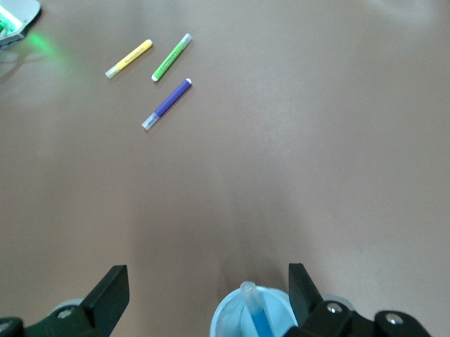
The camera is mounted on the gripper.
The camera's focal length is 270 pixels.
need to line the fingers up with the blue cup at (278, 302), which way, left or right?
right
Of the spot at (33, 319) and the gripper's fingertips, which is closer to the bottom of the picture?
the spot at (33, 319)
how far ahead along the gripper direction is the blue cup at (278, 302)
3.7 in
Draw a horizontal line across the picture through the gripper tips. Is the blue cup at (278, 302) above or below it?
below
